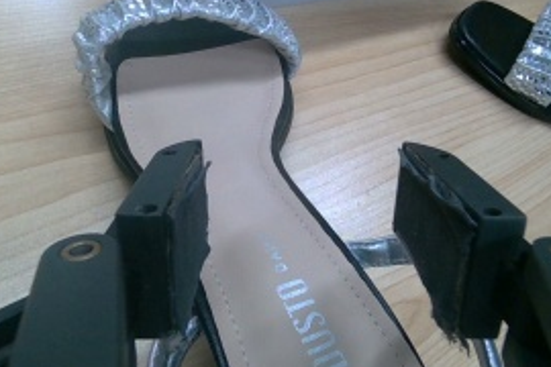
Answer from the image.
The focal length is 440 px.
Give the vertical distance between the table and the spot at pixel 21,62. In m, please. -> About 0.000 m.
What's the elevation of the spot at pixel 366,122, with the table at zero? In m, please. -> About 0.000 m.
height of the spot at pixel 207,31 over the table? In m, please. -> About 0.021 m.
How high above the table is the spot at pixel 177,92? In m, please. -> About 0.017 m.
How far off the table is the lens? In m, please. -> About 0.163 m.
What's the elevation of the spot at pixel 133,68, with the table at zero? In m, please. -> About 0.017 m.
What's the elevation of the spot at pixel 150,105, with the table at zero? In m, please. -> About 0.017 m.
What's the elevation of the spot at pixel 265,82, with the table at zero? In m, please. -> About 0.019 m.
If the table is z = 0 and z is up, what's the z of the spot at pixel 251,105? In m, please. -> About 0.019 m.
